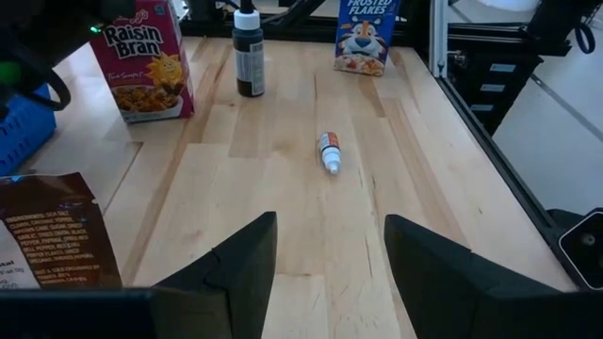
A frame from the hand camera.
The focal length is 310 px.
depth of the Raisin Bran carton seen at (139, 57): 28.6 cm
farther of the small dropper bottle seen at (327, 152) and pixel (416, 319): the small dropper bottle seen at (327, 152)
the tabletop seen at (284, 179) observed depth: 28.4 cm
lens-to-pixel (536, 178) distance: 150.5 cm
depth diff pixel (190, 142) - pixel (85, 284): 17.9 cm
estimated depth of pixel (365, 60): 43.0 cm
